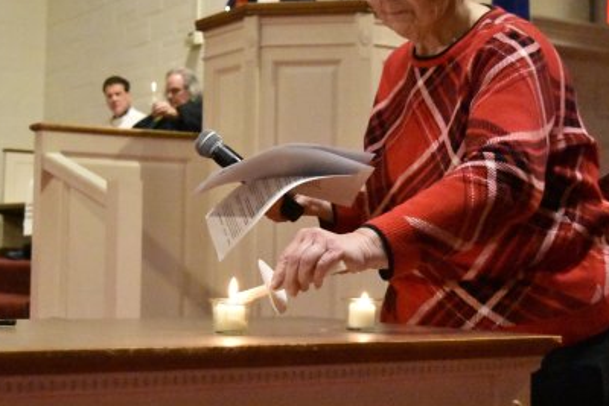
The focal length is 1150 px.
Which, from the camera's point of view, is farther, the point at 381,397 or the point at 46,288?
the point at 46,288

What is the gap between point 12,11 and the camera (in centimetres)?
963

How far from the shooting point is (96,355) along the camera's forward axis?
1.08m

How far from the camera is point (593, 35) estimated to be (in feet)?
18.5

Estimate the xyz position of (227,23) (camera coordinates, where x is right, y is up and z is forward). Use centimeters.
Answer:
(-31, 74, 468)

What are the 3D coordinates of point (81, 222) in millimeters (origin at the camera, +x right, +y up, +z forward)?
(-984, -87, 5062)

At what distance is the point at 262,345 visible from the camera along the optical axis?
1199 millimetres

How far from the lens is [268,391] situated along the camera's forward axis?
1230 mm

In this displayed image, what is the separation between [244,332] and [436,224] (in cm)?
27

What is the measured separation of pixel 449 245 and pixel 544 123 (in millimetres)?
227

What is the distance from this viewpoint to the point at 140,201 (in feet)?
15.2

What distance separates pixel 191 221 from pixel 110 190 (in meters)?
0.88

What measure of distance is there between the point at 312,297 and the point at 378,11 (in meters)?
2.79

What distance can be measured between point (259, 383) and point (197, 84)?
5.24m

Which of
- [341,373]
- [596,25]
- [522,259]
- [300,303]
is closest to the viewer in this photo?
[341,373]

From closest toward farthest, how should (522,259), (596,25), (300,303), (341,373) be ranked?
1. (341,373)
2. (522,259)
3. (300,303)
4. (596,25)

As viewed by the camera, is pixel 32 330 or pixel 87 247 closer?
pixel 32 330

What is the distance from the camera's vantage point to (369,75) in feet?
14.4

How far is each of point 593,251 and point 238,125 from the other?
310 cm

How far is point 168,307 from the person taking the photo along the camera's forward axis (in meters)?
5.28

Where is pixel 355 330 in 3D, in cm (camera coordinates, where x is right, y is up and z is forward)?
(6, -16, 147)

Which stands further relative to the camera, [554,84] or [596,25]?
[596,25]

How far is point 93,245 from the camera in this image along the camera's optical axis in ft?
16.8
